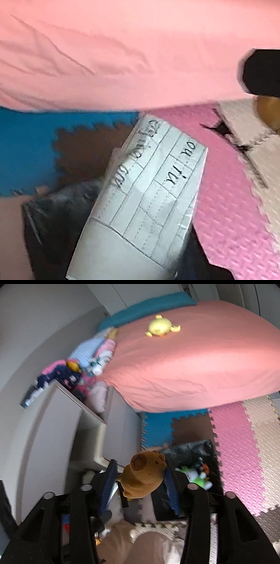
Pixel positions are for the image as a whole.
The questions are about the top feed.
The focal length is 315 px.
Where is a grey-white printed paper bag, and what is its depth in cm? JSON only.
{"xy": [141, 220], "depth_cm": 10.3}
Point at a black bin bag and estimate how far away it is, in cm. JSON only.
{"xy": [57, 217], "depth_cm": 63.2}
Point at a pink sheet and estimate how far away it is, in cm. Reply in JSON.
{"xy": [133, 3], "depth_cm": 64.9}
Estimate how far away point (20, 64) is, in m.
0.695
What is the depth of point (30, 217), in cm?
57.6
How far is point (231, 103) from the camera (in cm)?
107.3
